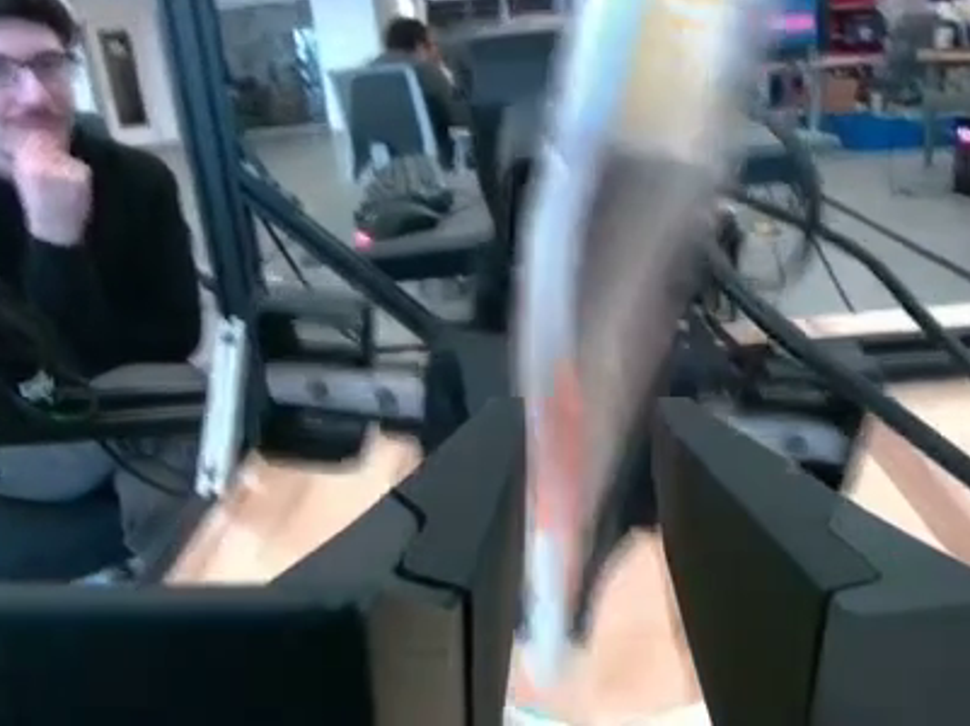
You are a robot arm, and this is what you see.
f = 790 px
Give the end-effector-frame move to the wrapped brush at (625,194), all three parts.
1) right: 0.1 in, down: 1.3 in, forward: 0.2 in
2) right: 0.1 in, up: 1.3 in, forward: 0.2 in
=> 2
